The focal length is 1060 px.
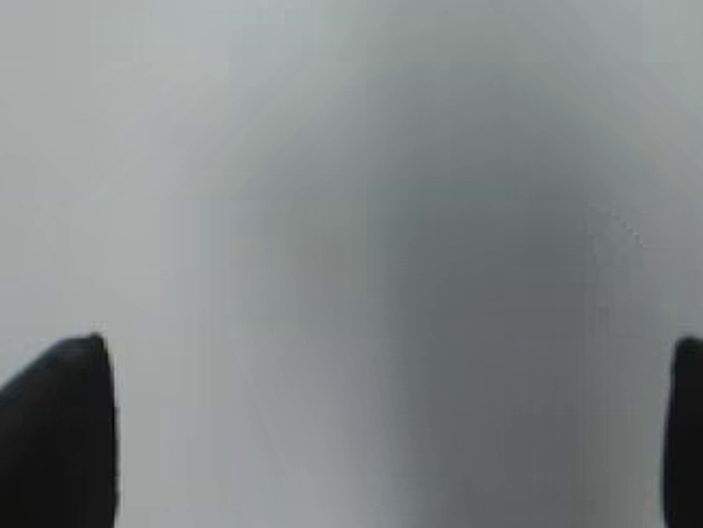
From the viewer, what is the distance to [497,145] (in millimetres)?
287

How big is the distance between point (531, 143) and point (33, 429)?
8.24 inches

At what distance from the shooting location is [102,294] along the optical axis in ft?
0.975

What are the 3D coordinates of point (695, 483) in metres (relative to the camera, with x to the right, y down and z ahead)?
(0.036, 0.022, 0.114)

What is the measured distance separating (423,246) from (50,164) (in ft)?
0.343

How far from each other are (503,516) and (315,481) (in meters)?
0.053

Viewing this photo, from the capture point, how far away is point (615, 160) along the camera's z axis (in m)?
0.287

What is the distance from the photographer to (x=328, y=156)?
28.8 cm

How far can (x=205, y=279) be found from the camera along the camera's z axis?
29.6 cm

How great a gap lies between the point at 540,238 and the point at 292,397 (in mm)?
82

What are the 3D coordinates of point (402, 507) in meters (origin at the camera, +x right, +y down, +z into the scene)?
(0.014, 0.067, 0.308)

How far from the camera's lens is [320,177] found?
28.9 cm

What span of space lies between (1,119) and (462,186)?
0.127m

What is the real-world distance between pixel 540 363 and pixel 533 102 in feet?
0.237

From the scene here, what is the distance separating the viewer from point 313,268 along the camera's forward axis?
295 mm

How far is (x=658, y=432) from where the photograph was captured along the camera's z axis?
0.991 ft

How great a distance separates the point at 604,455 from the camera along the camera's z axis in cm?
30.3

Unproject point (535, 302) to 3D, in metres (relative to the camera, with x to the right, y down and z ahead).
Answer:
(0.051, 0.011, 0.295)
